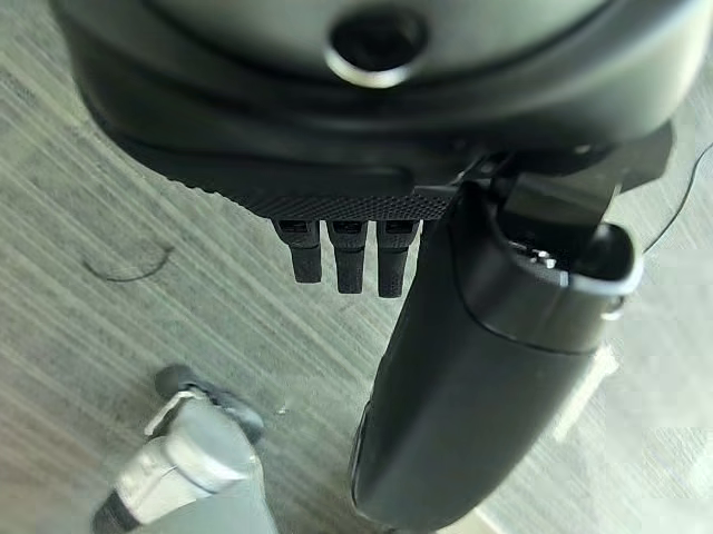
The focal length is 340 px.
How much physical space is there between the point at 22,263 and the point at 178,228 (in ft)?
0.718

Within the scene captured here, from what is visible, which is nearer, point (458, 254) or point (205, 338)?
point (458, 254)

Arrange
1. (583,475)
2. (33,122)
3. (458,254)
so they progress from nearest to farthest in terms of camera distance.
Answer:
(458,254) < (33,122) < (583,475)

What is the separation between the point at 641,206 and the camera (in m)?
0.870

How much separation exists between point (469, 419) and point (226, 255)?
0.586 metres

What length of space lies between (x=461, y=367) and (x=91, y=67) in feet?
0.230

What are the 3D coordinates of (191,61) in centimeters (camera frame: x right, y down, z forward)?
(-2.3, -2.8, 4.3)

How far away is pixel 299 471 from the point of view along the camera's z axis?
0.651 meters

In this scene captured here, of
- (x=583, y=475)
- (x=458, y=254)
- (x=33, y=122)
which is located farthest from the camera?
(x=583, y=475)

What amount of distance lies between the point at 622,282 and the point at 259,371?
2.071ft

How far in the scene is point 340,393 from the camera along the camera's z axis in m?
0.661

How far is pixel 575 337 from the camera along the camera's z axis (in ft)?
0.174

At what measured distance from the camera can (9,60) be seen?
464 mm

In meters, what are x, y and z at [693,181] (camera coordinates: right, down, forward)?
(0.887, -0.273, 0.925)

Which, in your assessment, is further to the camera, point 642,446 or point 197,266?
point 642,446

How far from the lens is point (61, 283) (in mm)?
515

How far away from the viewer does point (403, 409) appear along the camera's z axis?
6.6cm

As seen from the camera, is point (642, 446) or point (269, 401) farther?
point (642, 446)

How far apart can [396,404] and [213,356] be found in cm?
59.9

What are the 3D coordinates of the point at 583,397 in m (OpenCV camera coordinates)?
(0.543, 0.302, 0.871)

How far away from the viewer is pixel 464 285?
0.054 metres

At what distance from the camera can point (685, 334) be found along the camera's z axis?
984mm

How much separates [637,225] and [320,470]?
96.4 centimetres
